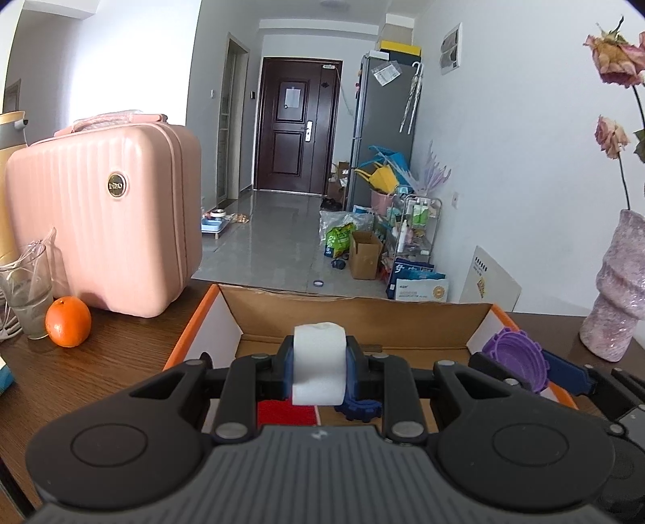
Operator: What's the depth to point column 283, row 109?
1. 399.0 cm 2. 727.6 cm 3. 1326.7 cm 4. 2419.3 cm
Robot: 1. 399.0 cm
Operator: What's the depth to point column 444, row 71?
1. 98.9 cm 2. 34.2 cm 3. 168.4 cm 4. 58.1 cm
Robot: 3. 168.4 cm
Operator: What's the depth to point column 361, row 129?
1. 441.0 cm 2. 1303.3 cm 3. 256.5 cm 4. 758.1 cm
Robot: 3. 256.5 cm
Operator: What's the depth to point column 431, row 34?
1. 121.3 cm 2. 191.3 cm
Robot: 2. 191.3 cm
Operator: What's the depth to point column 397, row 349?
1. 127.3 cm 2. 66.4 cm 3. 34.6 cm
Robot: 3. 34.6 cm
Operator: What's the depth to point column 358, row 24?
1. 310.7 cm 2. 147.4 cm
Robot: 1. 310.7 cm
